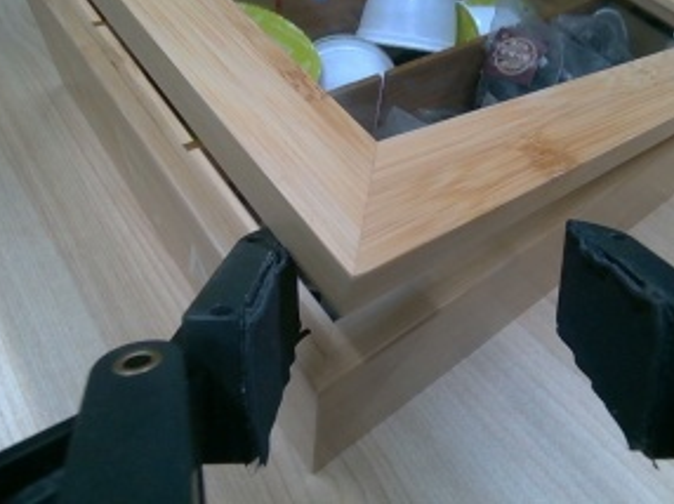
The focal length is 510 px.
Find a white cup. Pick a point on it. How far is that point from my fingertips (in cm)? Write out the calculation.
Where the fingertips would meet: pixel (426, 251), depth ≈ 11.2 cm
White cup: pixel (408, 12), depth ≈ 21.6 cm
Forward = object depth − fingertip depth = 21.6 − 11.2 = 10.4 cm
Right of the fingertips ≈ 0.1 cm
Down from the fingertips ≈ -9.5 cm
Distance = √(forward² + right² + down²) = √(10.4² + 0.1² + (-9.5)²) = 14.1 cm
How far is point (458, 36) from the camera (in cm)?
23.1
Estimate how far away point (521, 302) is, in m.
0.193
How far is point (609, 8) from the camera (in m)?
0.241
